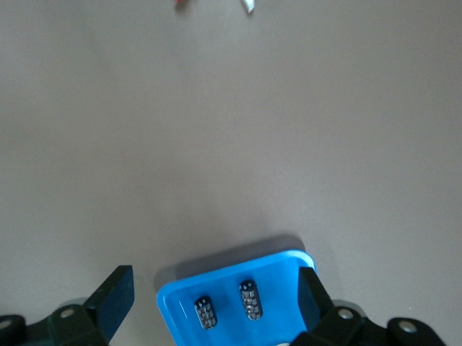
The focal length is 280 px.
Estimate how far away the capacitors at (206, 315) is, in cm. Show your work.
Physical size ≈ 5.3 cm
Endpoints: (200, 297), (210, 328)
Size in pixels = √((210 − 200)² + (328 − 297)²) = 33 px
Depth = focal length × physical size ÷ size in pixels = 280 × 5.3 ÷ 33 = 45.0 cm
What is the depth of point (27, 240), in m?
0.449
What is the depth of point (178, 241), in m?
0.457
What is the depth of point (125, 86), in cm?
38.7
